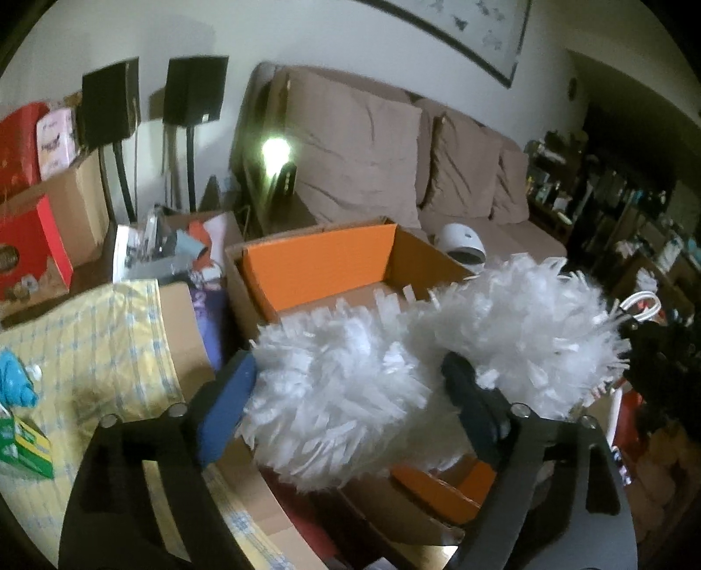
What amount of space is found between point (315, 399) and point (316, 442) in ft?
0.06

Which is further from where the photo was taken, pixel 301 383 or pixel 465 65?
pixel 465 65

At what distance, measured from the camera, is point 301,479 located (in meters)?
0.09

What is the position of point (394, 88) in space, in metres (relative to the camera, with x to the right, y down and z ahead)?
(0.190, -0.791, 0.886)

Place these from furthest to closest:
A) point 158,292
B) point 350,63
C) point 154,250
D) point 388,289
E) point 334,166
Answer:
point 350,63
point 334,166
point 154,250
point 388,289
point 158,292

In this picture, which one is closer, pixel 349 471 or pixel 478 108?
pixel 349 471

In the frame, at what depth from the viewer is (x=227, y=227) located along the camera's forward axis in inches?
25.74

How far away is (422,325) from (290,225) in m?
0.41

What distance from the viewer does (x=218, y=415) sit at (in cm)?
7.1

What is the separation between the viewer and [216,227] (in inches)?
25.28

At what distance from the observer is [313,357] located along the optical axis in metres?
0.12

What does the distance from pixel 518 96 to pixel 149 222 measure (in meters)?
2.34

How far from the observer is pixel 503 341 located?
3.77 inches

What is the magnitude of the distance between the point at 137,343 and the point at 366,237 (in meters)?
0.31

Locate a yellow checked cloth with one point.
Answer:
[101, 351]

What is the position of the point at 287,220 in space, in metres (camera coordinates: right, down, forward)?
(-0.116, -0.117, 0.494)

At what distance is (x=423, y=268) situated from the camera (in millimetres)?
377

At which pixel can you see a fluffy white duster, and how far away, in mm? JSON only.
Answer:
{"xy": [504, 316], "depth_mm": 102}

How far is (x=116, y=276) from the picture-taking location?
407 millimetres
